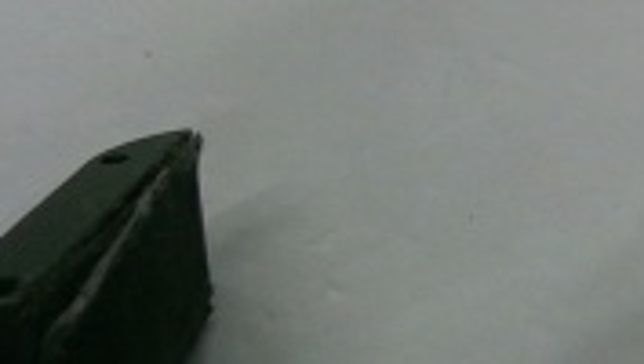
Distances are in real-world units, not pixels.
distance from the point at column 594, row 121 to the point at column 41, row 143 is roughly 7.9cm
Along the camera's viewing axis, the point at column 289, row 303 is 10.5cm out.
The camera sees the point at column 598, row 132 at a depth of 10.8cm.
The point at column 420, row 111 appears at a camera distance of 11.3cm.
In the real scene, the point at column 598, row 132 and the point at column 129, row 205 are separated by 6.5cm, point to point.
